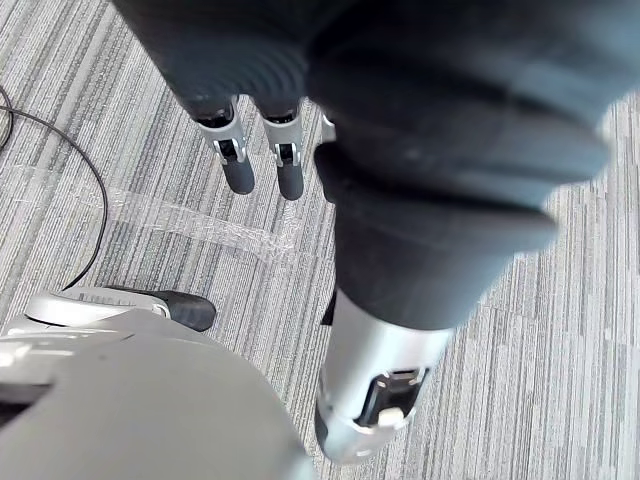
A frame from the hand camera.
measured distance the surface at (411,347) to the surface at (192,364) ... 0.17 m
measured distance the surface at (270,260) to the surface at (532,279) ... 0.75 m
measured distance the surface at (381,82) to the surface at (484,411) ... 0.90 m
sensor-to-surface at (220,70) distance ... 0.07 m
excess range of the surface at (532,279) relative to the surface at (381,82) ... 0.83 m
